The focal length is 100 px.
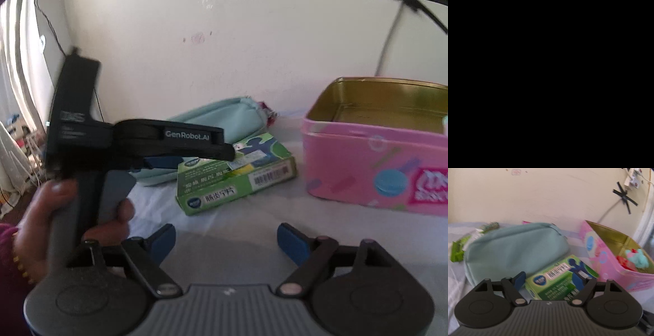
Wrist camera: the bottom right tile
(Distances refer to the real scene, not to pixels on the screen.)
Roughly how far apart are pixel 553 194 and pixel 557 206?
50mm

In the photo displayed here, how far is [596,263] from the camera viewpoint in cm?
21.9

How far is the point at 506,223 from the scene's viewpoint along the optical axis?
0.350 metres

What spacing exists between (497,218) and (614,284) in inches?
16.03

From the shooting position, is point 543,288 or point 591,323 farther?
point 543,288

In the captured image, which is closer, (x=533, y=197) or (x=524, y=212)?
(x=533, y=197)

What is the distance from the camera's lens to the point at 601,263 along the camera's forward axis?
195 mm

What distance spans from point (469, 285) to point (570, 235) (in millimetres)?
355

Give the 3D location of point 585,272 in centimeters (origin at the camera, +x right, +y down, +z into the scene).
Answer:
(6.9, 3.9, 16.9)

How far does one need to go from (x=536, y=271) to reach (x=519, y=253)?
0.043m

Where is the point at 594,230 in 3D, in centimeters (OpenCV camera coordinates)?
(20.0, -9.3, 37.9)

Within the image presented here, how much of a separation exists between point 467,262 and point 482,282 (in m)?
0.066

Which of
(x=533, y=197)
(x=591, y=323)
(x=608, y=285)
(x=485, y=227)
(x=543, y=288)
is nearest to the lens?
(x=591, y=323)

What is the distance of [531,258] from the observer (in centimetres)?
16.7

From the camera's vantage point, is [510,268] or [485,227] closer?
[510,268]

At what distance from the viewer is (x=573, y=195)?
0.311 m

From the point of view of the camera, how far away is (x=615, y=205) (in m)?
0.333

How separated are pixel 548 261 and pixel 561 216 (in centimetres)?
24.9

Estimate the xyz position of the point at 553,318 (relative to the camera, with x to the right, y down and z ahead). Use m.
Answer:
(0.002, 0.038, 0.046)

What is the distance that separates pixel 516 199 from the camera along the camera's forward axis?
298 millimetres

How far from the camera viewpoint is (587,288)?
3.05 inches

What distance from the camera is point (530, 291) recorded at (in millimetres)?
137

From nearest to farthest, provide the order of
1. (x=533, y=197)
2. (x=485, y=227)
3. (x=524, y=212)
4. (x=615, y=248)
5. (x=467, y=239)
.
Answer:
(x=467, y=239) < (x=485, y=227) < (x=533, y=197) < (x=524, y=212) < (x=615, y=248)
